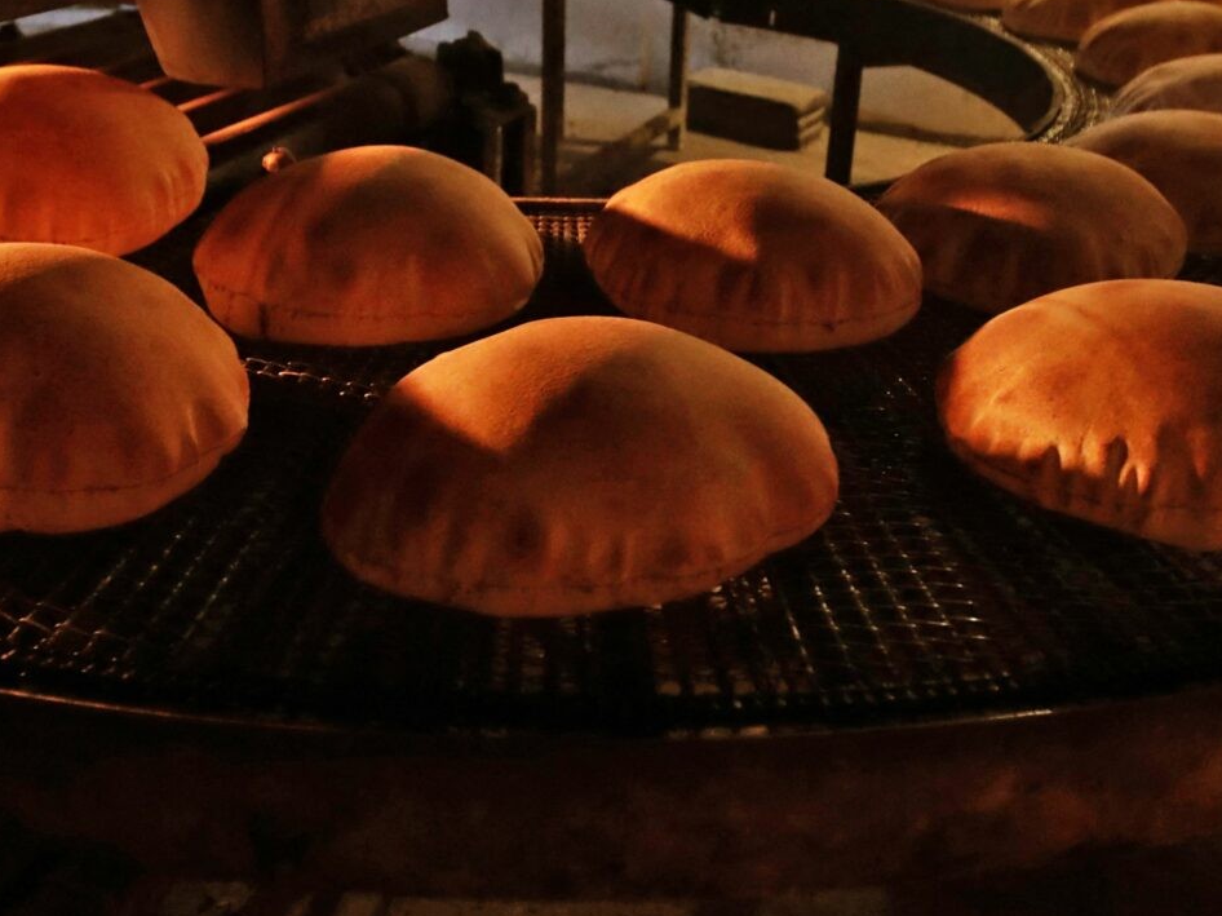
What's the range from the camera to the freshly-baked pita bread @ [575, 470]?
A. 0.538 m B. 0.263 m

A

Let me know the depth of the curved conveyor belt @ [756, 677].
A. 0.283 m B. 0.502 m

B

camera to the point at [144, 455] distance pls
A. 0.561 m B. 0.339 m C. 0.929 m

A

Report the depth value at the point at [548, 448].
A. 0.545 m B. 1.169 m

A

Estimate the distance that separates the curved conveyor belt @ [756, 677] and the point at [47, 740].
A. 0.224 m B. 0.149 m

A

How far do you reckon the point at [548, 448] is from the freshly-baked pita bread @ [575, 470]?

0.014 m

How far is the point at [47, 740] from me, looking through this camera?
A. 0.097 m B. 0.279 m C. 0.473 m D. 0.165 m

C

